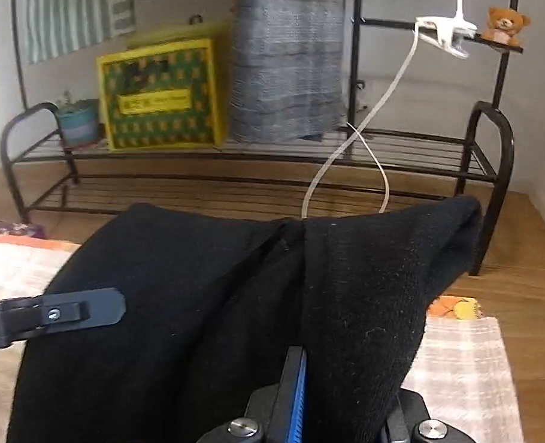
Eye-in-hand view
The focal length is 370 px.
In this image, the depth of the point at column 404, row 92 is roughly one thousand one hundred ninety-five millimetres.
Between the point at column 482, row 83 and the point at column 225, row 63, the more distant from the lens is the point at column 482, row 83.
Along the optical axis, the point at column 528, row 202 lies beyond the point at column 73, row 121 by one hundred ninety-one millimetres.
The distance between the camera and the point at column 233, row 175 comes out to one thousand two hundred eighty-six millimetres.
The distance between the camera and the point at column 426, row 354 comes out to three hundred nine millimetres.
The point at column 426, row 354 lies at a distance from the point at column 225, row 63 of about eight hundred four millimetres.
